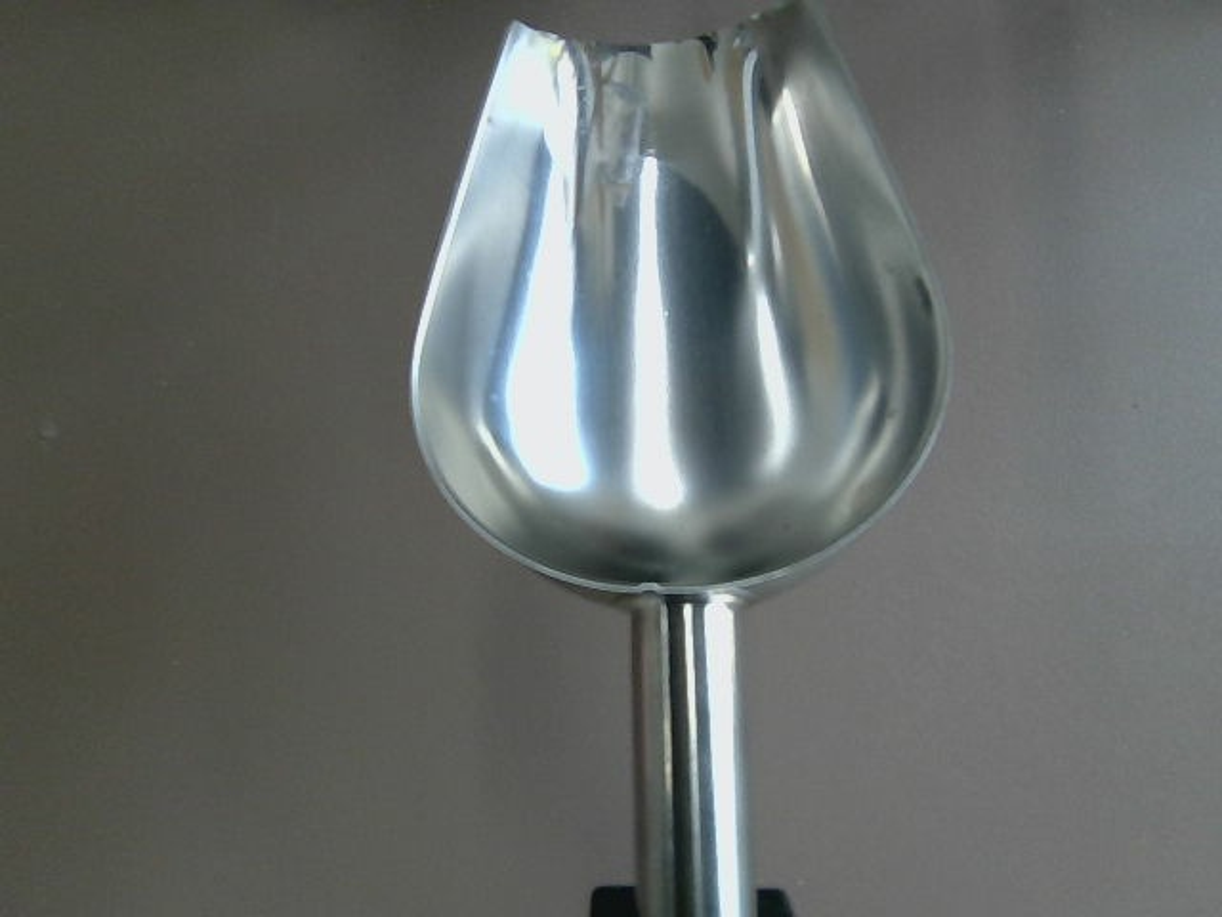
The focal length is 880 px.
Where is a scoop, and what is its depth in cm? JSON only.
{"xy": [684, 348], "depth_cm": 15.7}
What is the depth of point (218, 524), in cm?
33.1
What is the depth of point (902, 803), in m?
0.334
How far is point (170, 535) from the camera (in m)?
0.330
